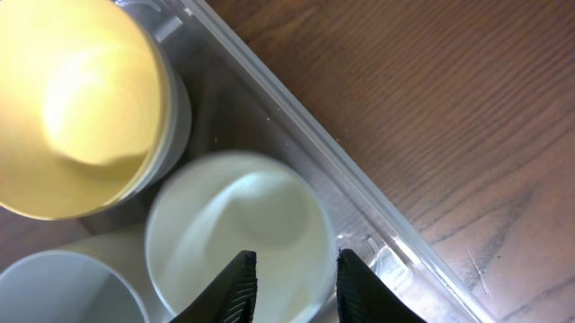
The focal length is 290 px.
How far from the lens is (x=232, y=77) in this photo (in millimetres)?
202

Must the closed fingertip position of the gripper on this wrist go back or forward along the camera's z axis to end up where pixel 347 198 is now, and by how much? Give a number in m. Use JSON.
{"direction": "forward", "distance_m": 0.100}

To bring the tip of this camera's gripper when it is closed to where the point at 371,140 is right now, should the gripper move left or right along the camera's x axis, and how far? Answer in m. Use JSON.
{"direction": "right", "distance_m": 0.055}

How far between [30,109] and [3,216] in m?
0.102

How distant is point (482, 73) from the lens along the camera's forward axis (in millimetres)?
186

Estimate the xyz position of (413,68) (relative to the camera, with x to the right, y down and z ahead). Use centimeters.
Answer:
(8.1, -6.1, 19.0)

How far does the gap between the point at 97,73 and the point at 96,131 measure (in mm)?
39

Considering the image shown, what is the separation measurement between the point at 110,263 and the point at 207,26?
0.160 meters

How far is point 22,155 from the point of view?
0.173 m

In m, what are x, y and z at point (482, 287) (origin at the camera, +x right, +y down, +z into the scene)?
(0.126, 0.082, 0.189)

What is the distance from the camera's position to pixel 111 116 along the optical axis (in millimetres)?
197

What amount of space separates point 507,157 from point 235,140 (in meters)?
0.178

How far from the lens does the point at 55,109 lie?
0.625 feet

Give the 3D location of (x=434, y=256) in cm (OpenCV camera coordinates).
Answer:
(9.5, 6.2, 19.1)

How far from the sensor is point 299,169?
0.651 feet

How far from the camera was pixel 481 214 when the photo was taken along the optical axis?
188mm

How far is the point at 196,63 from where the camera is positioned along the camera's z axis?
0.204 m

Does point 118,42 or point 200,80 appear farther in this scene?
point 200,80

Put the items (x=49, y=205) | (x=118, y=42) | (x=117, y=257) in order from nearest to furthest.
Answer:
(x=117, y=257) < (x=49, y=205) < (x=118, y=42)

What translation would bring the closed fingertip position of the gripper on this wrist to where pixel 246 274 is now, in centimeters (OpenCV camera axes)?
(-1.1, -0.2, -1.3)

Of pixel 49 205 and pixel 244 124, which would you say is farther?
pixel 244 124

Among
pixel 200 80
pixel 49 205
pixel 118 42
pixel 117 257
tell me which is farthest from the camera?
pixel 200 80

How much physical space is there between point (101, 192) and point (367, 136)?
170 mm

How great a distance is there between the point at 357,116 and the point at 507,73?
0.321 feet

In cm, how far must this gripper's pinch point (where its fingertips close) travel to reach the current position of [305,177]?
10.6

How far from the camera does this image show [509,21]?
0.183 metres

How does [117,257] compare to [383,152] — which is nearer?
[117,257]
